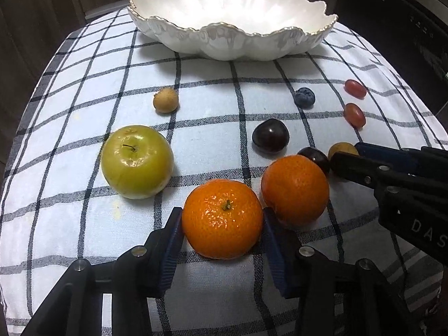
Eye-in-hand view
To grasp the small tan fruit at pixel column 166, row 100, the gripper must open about 0.024 m.
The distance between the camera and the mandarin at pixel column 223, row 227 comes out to 0.095 m.
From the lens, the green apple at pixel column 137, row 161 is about 0.110 m away.
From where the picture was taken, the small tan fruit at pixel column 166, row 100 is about 0.169 m away.
